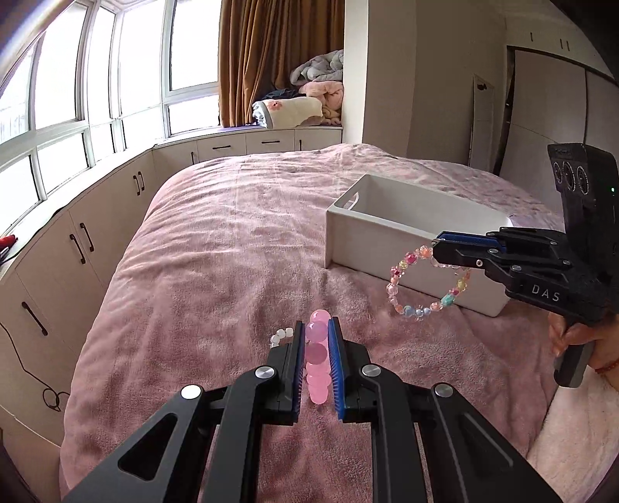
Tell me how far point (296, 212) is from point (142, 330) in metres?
0.351

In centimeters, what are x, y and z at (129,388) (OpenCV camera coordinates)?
(-19.5, 13.0, 17.3)

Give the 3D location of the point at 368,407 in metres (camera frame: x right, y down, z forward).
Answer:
(0.018, 0.045, 0.065)

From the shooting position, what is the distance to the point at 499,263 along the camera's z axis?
12.1cm

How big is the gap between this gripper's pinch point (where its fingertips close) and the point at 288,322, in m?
0.153

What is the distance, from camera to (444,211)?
1.227 ft

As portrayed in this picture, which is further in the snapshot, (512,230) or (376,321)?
(376,321)

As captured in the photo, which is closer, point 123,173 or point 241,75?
point 123,173

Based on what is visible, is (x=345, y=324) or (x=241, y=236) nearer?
(x=345, y=324)

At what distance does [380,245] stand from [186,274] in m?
0.279

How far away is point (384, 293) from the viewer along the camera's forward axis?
0.315 m

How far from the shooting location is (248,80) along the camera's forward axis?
57.45 inches

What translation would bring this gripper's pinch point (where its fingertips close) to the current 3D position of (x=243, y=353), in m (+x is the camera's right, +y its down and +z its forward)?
(-0.072, 0.057, 0.104)

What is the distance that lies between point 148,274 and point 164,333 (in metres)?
0.133

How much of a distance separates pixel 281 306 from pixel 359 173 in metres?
0.513

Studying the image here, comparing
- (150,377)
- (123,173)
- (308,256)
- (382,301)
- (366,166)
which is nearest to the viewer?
(150,377)

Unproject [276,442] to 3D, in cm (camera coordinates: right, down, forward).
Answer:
(-3.1, 15.5, 16.7)

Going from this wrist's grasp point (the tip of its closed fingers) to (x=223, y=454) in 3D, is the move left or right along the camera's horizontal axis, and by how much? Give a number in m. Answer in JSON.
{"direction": "left", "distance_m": 0.021}

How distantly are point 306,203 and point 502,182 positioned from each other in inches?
47.30

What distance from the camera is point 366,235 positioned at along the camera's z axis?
1.002 ft

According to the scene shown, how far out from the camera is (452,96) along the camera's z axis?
1.332m

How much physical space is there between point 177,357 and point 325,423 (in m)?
0.170

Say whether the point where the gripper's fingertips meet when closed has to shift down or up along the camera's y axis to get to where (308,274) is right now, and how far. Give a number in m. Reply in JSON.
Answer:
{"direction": "up", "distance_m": 0.024}

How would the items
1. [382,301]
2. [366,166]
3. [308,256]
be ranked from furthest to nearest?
1. [366,166]
2. [308,256]
3. [382,301]

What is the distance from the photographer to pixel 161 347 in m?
0.223

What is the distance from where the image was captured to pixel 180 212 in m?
0.462

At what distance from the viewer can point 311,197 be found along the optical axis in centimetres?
51.5
